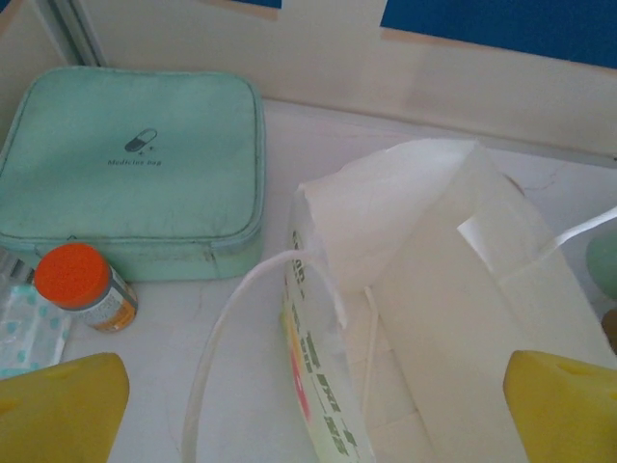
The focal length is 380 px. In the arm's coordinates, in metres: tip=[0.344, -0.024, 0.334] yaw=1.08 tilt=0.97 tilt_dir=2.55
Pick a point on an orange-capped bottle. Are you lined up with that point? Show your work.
Orange-capped bottle: at (75, 279)
Going straight down, the gripper lands at: (269, 424)
Offset right in the picture ≈ -0.163 m
Offset up in the picture ≈ 0.100 m
Picture right, in the arm's axes = (cos(yaw), sin(yaw)) = (cos(1.08), sin(1.08)) = (0.471, 0.882)
Picture up, in the arm's axes = (-sin(yaw), cos(yaw)) = (-0.882, 0.471)
Move = offset right × picture right + offset up × picture up = -0.163 × (0.471, 0.882) + 0.100 × (-0.882, 0.471) = (-0.165, -0.097) m
New position = tip + move = (0.344, -0.024) + (-0.165, -0.097) = (0.179, -0.121) m
Length of the move = √((-0.165)² + (-0.097)²) = 0.191 m
Lined up (within 0.02 m)? 0.191 ≥ 0.02, so no
